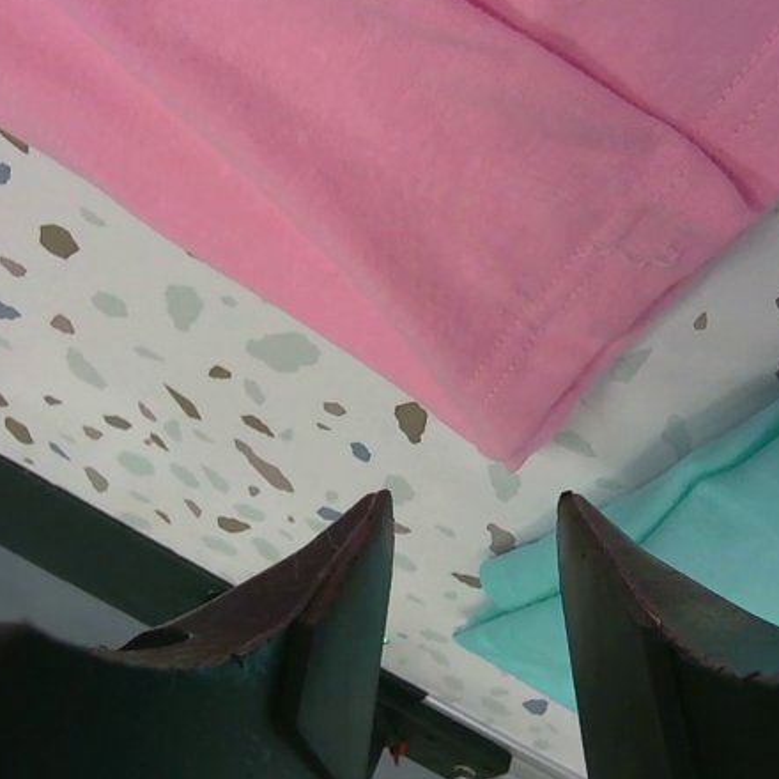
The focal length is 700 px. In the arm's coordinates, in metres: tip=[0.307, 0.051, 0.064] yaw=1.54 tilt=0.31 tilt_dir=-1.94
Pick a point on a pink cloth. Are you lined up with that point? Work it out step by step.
Pink cloth: pixel (471, 181)
Spot straight below the gripper: (534, 351)
Offset right in the picture ≈ -0.017 m
Offset up in the picture ≈ 0.045 m
Picture right, in the arm's axes = (cos(yaw), sin(yaw)) = (cos(1.54), sin(1.54)) = (0.031, 1.000)
Picture up, in the arm's axes = (-sin(yaw), cos(yaw)) = (-1.000, 0.031)
Move = offset right × picture right + offset up × picture up = -0.017 × (0.031, 1.000) + 0.045 × (-1.000, 0.031) = (-0.046, -0.016) m
Target = tip + move = (0.307, 0.051) + (-0.046, -0.016) = (0.261, 0.035) m
Distance to move = √((-0.046)² + (-0.016)²) = 0.049 m
Lined up (within 0.02 m)? 0.049 ≥ 0.02, so no
